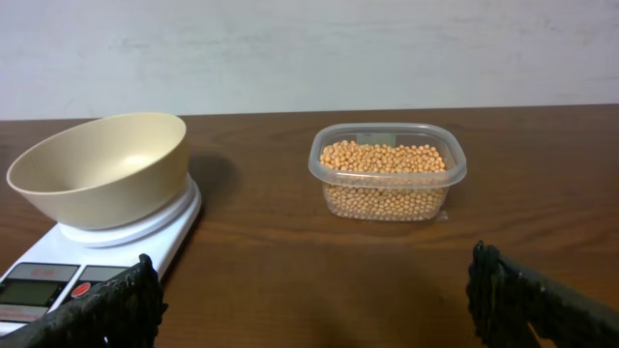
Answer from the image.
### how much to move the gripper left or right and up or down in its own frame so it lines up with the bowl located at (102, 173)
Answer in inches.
It's 10.1 in left and 3.6 in down in the gripper's frame.

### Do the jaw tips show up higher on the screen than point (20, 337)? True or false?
True.

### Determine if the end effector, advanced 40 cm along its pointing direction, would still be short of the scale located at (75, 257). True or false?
False

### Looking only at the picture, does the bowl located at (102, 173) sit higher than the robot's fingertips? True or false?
True.

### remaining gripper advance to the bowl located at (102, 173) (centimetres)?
27.9 cm or so.

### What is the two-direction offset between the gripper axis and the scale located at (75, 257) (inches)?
You'd move 9.0 in left and 5.3 in down.

